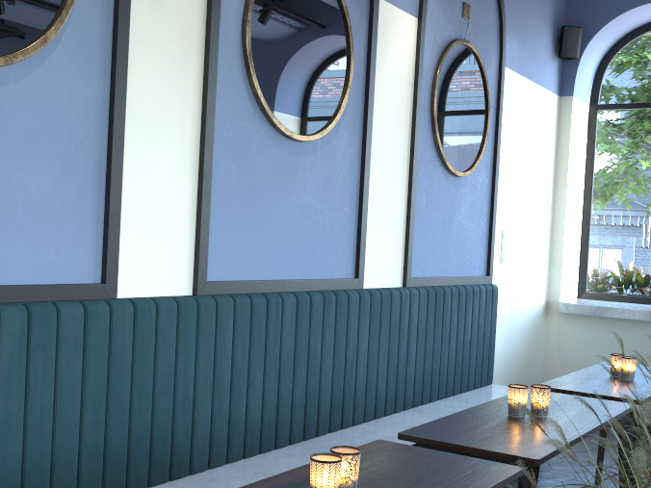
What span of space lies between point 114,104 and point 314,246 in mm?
1408

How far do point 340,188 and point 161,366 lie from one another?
4.94 feet

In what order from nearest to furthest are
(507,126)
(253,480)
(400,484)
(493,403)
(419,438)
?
1. (400,484)
2. (419,438)
3. (253,480)
4. (493,403)
5. (507,126)

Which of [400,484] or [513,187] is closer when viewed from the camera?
[400,484]

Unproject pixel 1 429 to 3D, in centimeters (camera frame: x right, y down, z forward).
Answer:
(-98, 56, 258)

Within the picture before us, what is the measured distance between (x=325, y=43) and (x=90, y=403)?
6.81 feet

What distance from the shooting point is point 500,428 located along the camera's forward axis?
3.05 m

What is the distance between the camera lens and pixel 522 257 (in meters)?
6.51

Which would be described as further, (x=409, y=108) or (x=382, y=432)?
(x=409, y=108)

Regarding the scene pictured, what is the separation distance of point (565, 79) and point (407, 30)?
8.91 feet

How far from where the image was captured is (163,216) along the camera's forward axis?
3234 mm

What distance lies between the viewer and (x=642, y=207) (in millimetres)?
7149

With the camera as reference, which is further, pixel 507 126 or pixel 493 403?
pixel 507 126

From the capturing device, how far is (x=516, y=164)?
20.7 ft

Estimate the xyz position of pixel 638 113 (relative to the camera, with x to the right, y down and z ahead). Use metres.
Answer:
(2.64, -1.10, 7.19)

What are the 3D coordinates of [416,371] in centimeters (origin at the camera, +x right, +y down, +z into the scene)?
(53, 74, 492)

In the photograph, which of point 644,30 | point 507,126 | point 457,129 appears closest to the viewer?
point 457,129

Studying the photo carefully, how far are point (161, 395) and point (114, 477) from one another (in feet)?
1.12

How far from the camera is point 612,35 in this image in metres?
7.12

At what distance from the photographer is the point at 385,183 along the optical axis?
4.66m

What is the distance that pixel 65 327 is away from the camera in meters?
2.77

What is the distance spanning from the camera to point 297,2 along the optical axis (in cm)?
387

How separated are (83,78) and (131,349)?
37.3 inches
